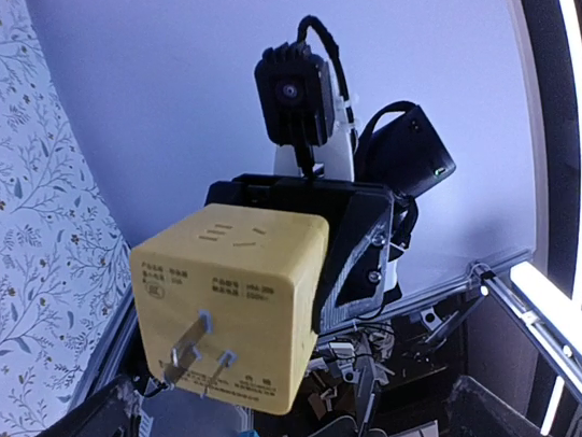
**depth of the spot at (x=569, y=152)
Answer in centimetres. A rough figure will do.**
200 cm

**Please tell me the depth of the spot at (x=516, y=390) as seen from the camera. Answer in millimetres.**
3303 mm

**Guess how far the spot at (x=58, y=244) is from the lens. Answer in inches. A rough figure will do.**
19 in

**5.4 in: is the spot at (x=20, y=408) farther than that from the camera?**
Yes

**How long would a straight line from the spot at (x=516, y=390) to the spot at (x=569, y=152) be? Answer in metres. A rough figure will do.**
2.80 m

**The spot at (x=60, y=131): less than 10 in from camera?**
No

